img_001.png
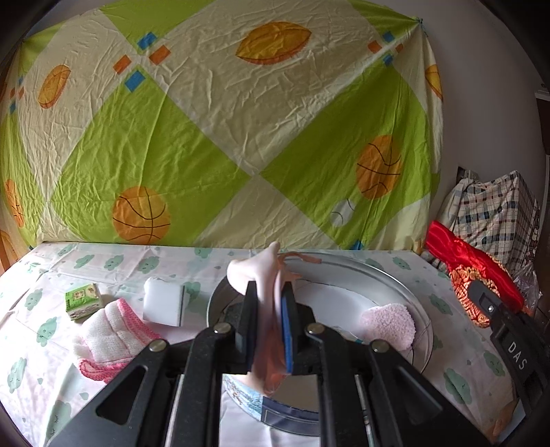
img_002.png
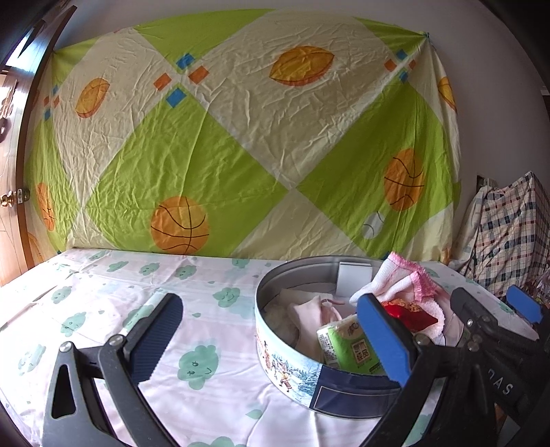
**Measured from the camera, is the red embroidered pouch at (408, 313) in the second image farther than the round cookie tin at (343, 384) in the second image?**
yep

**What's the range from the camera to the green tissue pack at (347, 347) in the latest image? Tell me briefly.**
Around 0.153 metres.

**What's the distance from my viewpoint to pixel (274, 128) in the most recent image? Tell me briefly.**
Roughly 0.391 metres from the viewpoint.

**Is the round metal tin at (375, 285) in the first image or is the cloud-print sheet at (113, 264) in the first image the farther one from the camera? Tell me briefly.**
The cloud-print sheet is more distant.

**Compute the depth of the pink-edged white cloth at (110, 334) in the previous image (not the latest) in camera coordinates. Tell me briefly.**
Roughly 0.176 metres from the viewpoint.

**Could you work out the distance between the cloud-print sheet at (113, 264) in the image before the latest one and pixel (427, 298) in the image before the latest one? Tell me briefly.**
The distance is about 0.662 metres.

